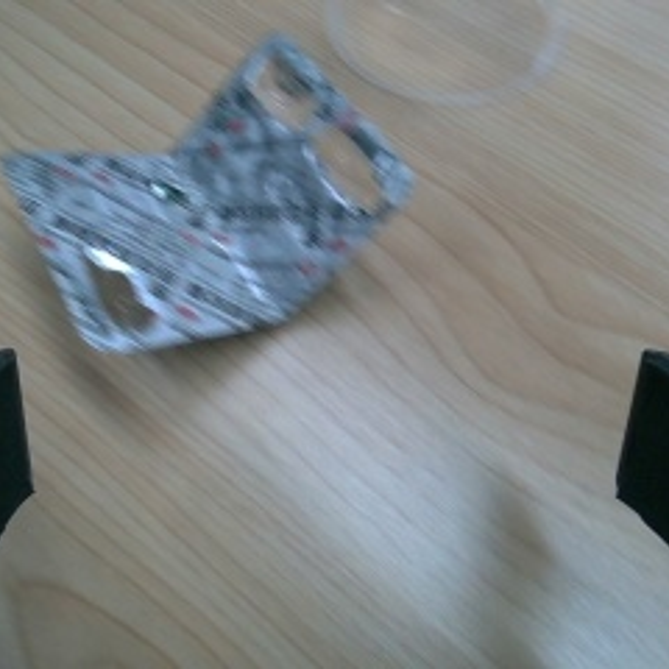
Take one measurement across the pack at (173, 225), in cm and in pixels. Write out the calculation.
Real span: about 7.5 cm
Edges: (52, 281), (377, 133)
Span in pixels = sqrt((377 - 52)^2 + (281 - 133)^2) = 357 px
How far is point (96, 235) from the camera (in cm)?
12.9
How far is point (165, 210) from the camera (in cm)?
14.3
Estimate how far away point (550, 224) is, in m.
0.149
